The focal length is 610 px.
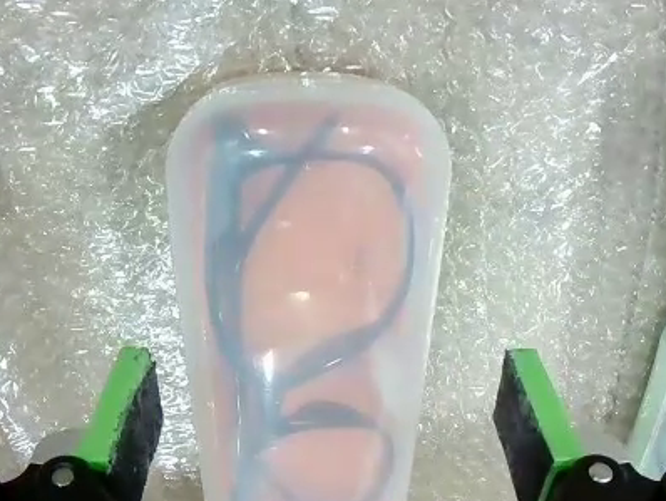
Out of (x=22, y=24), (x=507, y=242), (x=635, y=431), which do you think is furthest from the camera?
(x=635, y=431)

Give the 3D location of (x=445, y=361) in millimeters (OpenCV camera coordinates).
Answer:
(34, 33, 176)

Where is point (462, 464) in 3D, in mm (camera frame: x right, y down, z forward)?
(44, 74, 197)

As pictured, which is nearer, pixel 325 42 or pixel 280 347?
pixel 325 42

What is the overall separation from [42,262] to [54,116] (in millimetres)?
43

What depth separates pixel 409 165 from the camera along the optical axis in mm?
143

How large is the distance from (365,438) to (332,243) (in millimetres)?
68

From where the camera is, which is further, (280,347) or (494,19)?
(280,347)

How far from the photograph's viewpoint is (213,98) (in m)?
0.133

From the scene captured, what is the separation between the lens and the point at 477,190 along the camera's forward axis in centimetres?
15.2

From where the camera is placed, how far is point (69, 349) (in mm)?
169

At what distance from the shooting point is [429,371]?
0.177 m

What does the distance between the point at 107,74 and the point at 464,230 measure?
99mm

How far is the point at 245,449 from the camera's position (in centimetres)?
18.0

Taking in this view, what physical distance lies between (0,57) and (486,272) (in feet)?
0.460

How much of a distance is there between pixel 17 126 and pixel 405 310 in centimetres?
11.4

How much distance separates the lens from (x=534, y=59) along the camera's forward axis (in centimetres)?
13.7

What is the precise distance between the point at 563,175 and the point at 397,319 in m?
0.059

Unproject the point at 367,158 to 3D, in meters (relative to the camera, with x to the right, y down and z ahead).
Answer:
(0.008, -0.022, 0.141)

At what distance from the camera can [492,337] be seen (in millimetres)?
173

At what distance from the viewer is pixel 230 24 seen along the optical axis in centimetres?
13.0

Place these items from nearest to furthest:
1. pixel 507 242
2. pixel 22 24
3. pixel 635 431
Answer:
pixel 22 24 < pixel 507 242 < pixel 635 431
